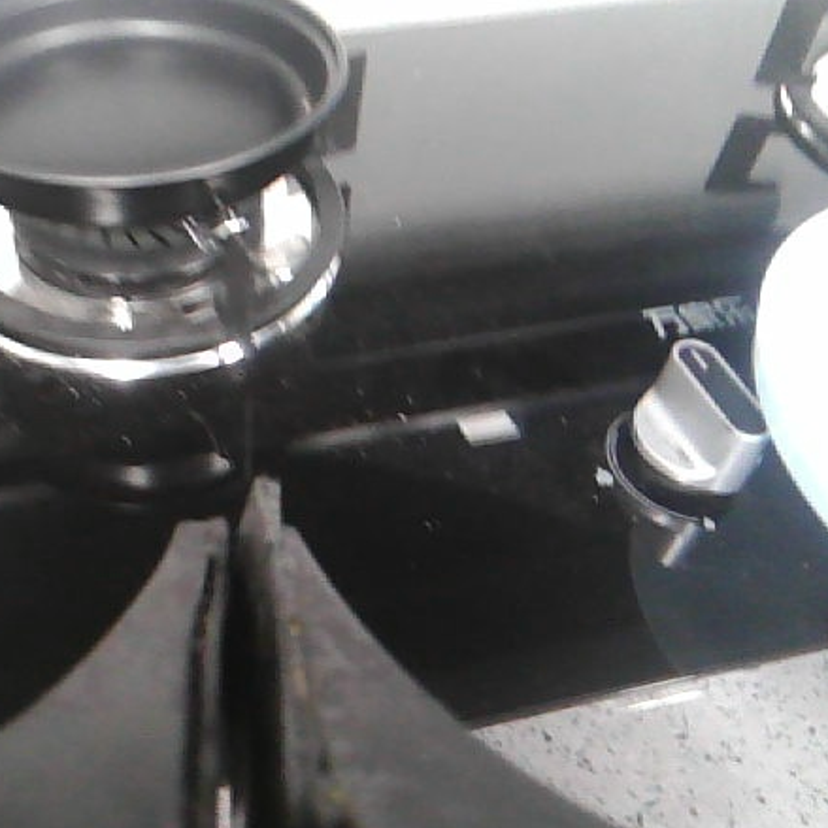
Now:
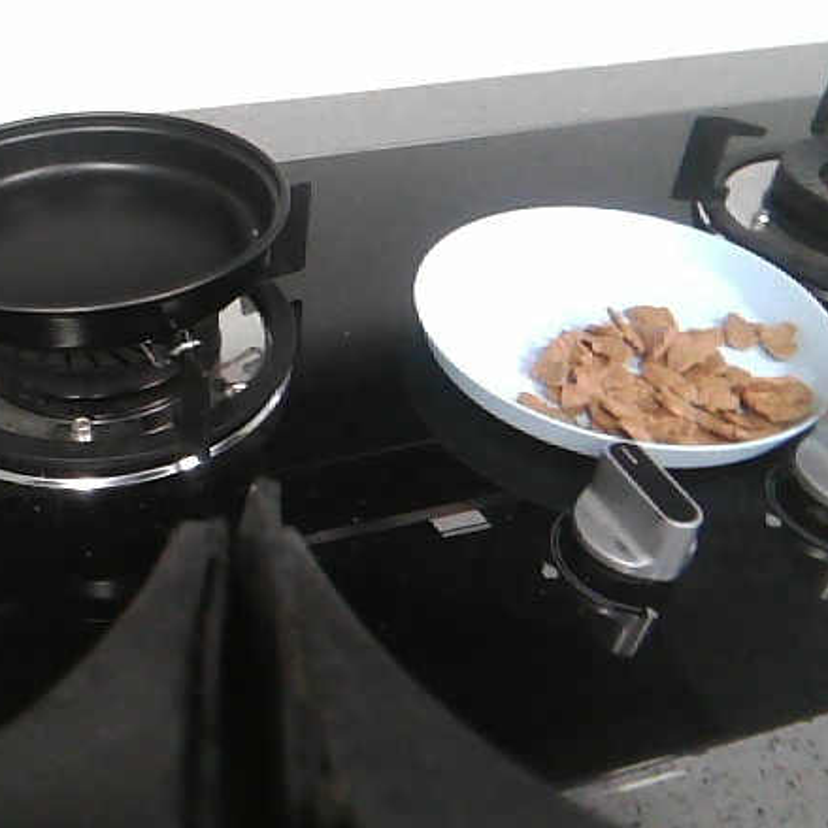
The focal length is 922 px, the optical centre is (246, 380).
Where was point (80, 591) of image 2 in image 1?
[116, 476]
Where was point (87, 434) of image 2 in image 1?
[124, 316]
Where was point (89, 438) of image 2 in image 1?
[127, 320]
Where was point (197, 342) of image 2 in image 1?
[243, 223]
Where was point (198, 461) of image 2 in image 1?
[240, 349]
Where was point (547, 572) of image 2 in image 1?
[601, 478]
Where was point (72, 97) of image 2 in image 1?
out of view
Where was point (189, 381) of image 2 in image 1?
[232, 265]
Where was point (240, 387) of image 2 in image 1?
[284, 272]
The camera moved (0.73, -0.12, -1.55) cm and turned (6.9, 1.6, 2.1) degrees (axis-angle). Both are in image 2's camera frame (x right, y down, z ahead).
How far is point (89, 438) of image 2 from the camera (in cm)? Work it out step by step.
Same point in image 1: (127, 320)
Lens distortion: small
Without the rotation = (127, 320) rotated by (-6.9, -1.6, -2.1) degrees = (101, 436)
Parallax in x = 101 - 89 = 12 px
Pixels from centre = 101 - 246 = -145 px
Depth = (focal length * move right - pixels from centre * move ahead) / parallax = (922 * 0.73 - (-145) * (-1.55)) / 12 = (673.06 - 224.75) / 12 = 448.31 / 12 = 37.4 cm
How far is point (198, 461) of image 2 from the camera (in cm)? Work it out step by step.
Same point in image 1: (240, 349)
Lens distortion: small
Without the rotation = (240, 349) rotated by (-6.9, -1.6, -2.1) degrees = (215, 461)
Parallax in x = 215 - 198 = 17 px
Pixels from centre = 215 - 246 = -31 px
Depth = (focal length * move right - pixels from centre * move ahead) / parallax = (922 * 0.73 - (-31) * (-1.55)) / 17 = (673.06 - 48.05) / 17 = 625.01 / 17 = 36.8 cm
